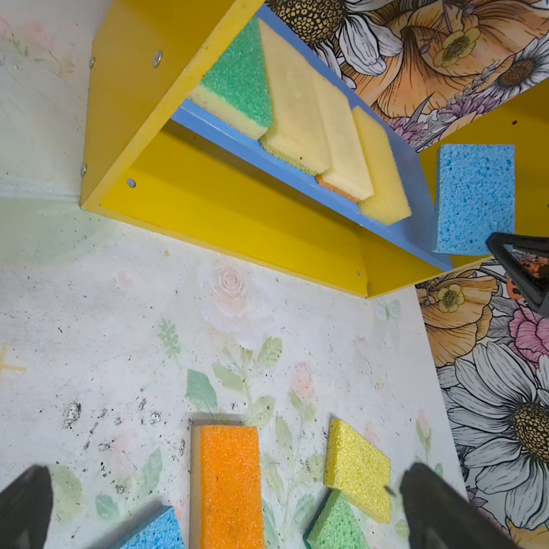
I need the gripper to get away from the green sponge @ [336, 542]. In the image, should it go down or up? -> Up.
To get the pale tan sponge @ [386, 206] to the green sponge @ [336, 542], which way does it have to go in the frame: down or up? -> Down.
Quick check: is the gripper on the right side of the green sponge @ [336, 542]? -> No.
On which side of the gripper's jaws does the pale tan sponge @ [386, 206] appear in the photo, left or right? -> Right.
